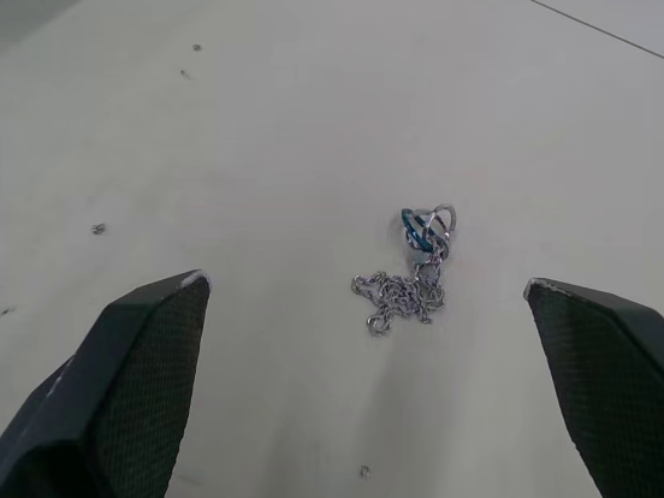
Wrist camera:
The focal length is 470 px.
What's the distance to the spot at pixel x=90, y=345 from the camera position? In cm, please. Approx. 6.6 cm
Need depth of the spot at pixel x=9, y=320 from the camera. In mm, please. Approx. 142 mm
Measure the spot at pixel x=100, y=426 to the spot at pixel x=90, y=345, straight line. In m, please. Approx. 0.013 m
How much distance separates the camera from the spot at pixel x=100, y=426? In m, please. Approx. 0.057 m
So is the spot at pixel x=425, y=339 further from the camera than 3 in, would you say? Yep
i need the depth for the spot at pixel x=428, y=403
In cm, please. Approx. 15.3 cm
